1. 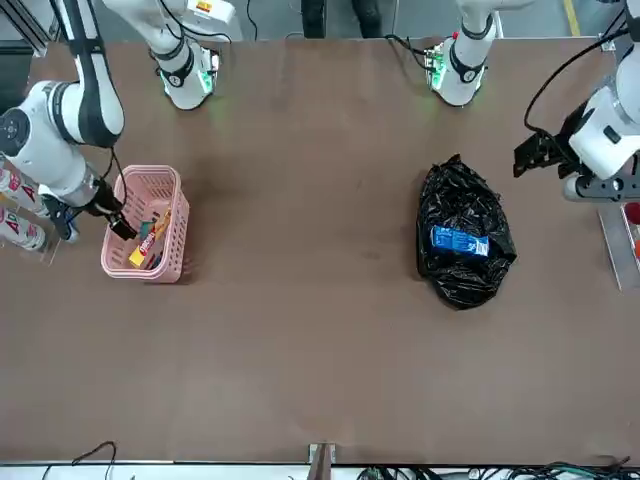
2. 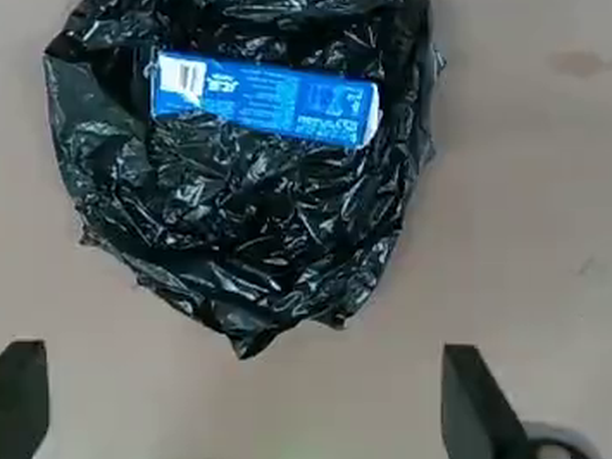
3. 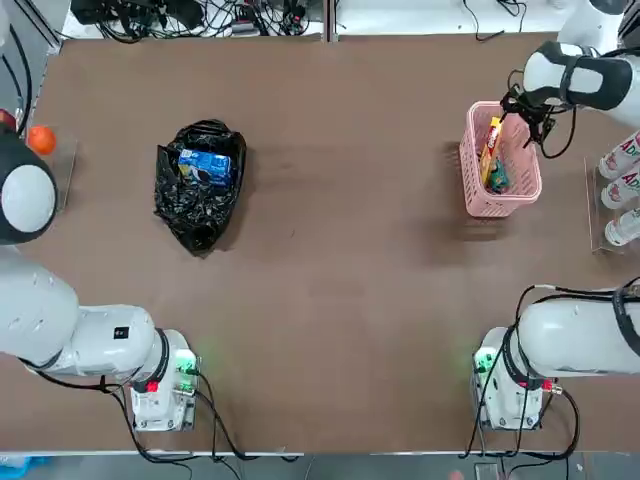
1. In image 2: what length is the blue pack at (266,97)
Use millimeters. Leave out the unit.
189
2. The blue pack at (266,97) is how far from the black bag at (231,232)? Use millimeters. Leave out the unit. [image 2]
157
